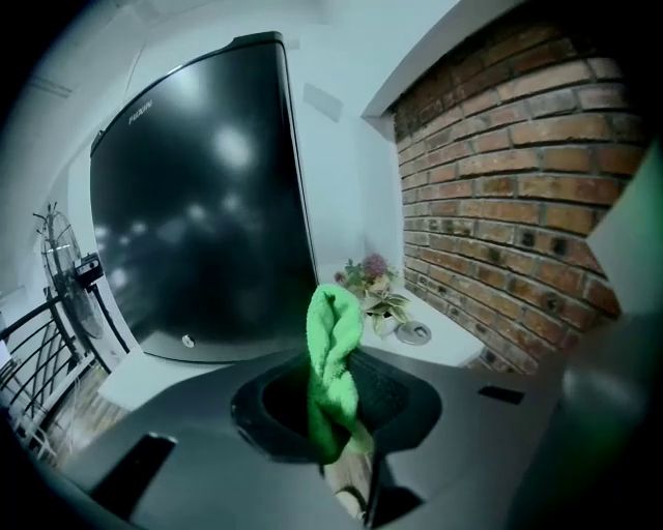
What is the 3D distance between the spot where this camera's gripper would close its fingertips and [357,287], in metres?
0.30

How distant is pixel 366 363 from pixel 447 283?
580 millimetres

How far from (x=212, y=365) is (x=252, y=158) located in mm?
301

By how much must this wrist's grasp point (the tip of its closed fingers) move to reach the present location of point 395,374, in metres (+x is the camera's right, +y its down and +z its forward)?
(0.021, -0.006, -0.051)

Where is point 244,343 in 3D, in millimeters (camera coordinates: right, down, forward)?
(-119, 107, 190)

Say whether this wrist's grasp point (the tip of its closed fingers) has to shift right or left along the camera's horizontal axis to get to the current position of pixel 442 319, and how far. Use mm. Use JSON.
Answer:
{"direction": "right", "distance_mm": 221}

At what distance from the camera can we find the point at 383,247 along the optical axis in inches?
28.16

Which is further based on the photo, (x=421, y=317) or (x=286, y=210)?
(x=421, y=317)

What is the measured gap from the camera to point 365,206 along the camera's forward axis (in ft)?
2.14

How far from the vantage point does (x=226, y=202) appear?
13.7 cm

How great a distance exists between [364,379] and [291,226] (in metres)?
0.15

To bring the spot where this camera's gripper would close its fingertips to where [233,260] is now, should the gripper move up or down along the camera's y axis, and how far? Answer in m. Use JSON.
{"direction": "up", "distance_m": 0.060}

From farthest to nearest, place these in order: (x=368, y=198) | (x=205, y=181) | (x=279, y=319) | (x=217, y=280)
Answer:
(x=368, y=198), (x=279, y=319), (x=217, y=280), (x=205, y=181)

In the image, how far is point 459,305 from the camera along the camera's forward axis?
17.55 inches

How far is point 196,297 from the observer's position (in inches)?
6.25

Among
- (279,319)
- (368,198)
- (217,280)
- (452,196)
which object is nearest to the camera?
(217,280)

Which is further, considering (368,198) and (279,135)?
(368,198)

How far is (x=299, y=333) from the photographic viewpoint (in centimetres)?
20.1

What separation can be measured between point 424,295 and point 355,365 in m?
0.68

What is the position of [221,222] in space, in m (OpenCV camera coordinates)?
(-0.115, -0.047, 0.142)

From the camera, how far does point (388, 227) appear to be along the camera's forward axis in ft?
2.26

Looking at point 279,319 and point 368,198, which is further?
point 368,198

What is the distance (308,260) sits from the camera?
0.17 m

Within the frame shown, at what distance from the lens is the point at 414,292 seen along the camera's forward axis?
27.27 inches

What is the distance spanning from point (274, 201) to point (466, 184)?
0.52 metres

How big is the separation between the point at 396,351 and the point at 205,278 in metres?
0.29

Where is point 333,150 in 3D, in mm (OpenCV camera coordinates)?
(12, -584, 681)
